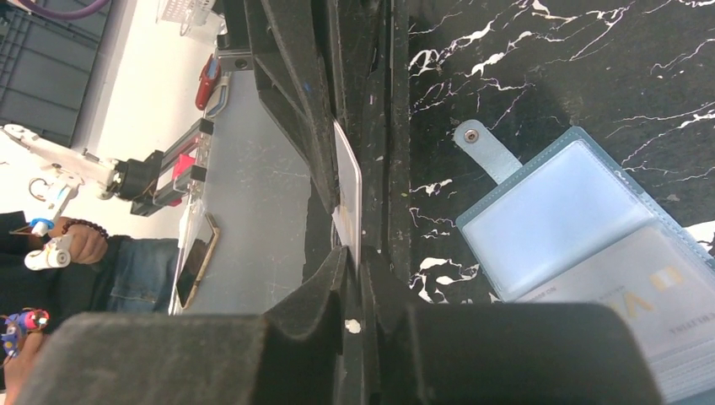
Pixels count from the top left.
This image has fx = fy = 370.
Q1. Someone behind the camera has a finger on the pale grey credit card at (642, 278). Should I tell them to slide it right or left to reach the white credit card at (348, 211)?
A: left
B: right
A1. A

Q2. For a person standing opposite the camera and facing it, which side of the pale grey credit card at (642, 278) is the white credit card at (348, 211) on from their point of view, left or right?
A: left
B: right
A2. B

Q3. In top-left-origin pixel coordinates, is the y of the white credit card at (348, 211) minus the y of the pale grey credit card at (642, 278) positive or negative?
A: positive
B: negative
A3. B

